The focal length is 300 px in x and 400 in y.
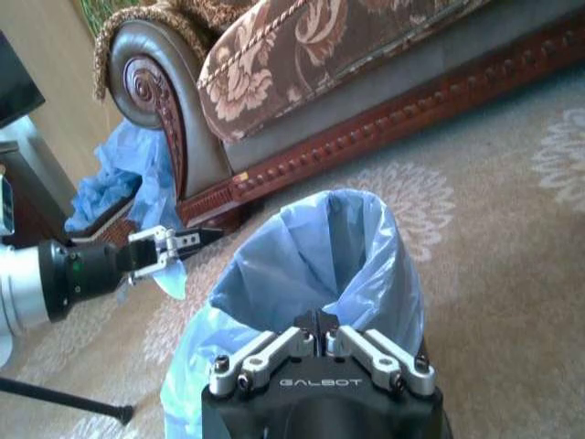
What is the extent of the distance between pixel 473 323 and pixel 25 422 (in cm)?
124.1

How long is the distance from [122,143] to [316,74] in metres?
1.124

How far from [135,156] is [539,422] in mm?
1512

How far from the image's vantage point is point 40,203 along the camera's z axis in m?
1.906

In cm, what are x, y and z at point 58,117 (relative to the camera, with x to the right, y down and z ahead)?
(-163.1, -55.4, 203.1)

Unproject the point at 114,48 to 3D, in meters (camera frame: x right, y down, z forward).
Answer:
(-0.552, -0.404, 0.899)

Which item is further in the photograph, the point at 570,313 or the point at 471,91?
the point at 471,91

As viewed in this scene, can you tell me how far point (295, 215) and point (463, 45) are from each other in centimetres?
63.5

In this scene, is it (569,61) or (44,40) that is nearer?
(569,61)

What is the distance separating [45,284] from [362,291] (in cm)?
31.9

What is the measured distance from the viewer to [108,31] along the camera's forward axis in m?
0.880

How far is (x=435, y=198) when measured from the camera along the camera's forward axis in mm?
732

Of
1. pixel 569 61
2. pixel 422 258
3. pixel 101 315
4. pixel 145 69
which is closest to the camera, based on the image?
pixel 422 258

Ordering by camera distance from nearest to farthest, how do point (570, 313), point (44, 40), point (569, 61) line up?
1. point (570, 313)
2. point (569, 61)
3. point (44, 40)

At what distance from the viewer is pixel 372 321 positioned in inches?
8.76

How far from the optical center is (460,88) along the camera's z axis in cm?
76.4

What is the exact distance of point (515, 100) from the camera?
0.845 meters

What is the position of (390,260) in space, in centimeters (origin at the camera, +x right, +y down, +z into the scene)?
(7.9, 2.2, 24.7)

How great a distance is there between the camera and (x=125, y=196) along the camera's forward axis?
4.754 feet

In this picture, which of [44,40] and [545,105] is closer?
[545,105]

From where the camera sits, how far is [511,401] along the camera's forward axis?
392 mm

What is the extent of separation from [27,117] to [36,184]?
0.326m

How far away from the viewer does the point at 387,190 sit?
852 mm
